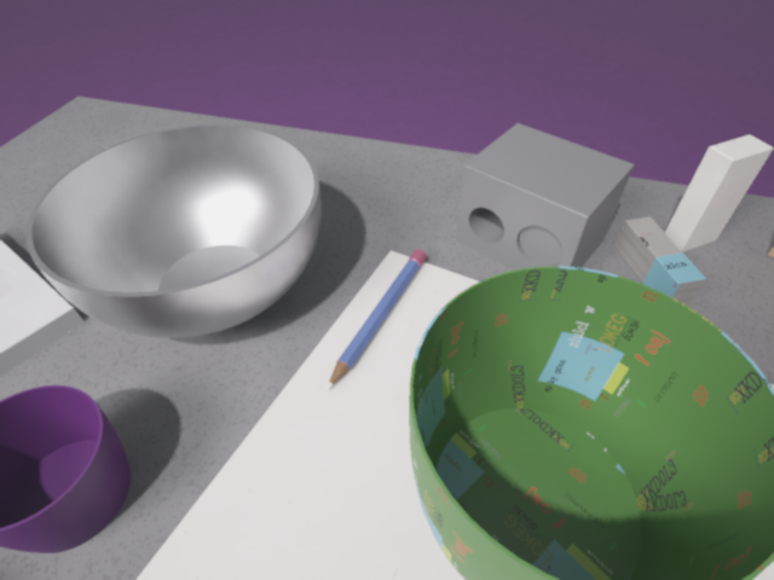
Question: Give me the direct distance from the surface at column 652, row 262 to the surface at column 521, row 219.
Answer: 83 mm.

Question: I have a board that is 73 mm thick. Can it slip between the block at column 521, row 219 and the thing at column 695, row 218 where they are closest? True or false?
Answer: False.

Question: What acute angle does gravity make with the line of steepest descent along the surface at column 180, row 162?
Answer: 12°.

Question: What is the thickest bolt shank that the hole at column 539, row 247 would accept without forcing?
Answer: 30 mm.

